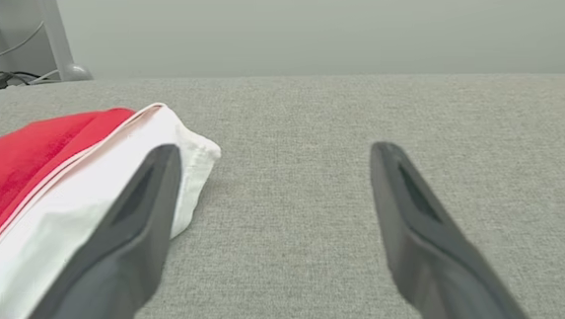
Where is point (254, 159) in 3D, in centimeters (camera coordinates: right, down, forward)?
(-2.0, 0.0, 34.6)

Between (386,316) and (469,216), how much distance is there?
0.298 feet

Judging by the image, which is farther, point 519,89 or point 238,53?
point 238,53

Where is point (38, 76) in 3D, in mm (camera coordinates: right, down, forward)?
(-627, -213, 1189)

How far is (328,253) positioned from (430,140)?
5.26 inches

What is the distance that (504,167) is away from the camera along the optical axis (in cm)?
33.7

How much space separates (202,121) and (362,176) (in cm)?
13.7

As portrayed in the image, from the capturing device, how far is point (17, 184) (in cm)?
25.7

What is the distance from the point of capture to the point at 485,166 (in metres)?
0.336

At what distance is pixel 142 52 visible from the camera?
0.701m

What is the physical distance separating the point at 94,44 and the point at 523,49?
620mm

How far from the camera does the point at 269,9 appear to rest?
2.137ft

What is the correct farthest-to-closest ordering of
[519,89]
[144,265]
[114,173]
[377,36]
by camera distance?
[377,36] > [519,89] > [114,173] > [144,265]

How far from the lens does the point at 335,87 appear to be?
440 mm

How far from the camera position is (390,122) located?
15.03 inches

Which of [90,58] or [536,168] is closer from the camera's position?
[536,168]

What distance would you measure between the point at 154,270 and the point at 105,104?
14.42 inches

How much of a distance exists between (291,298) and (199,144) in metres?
0.103

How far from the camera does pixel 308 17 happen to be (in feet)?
2.160

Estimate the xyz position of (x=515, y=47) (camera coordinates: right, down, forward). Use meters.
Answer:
(0.325, -0.157, 0.682)

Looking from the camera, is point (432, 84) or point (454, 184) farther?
point (432, 84)

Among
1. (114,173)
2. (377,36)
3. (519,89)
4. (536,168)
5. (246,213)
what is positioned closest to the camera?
(114,173)

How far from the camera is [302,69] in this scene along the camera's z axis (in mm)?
712
